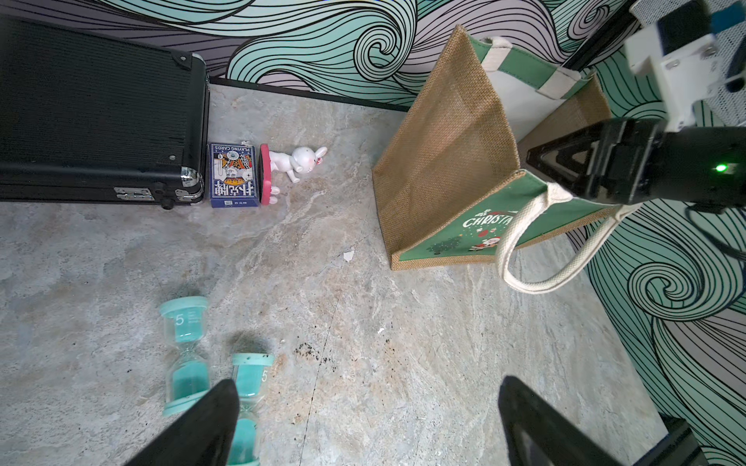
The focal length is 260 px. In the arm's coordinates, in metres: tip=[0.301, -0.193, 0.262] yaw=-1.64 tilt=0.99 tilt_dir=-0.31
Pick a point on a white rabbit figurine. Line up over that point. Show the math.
White rabbit figurine: pixel (296, 163)
Spot straight below the gripper: (291, 384)
Error right in the image ≈ -0.033 m
Error up in the image ≈ 0.272 m
Image right, in the arm's axes = (cos(yaw), sin(yaw)) = (cos(-1.64), sin(-1.64)) = (-0.069, -0.998)
Image up, in the arm's axes = (-sin(yaw), cos(yaw)) = (0.998, -0.069)
Move = error right × image right + error up × image up = -0.033 × (-0.069, -0.998) + 0.272 × (0.998, -0.069) = (0.274, 0.014) m
Goal = tip + move = (0.301, -0.193) + (0.274, 0.014) = (0.575, -0.179) m
Distance to move = √(0.274² + 0.014²) = 0.274 m
Already lined up (within 0.02 m)? 0.274 ≥ 0.02, so no
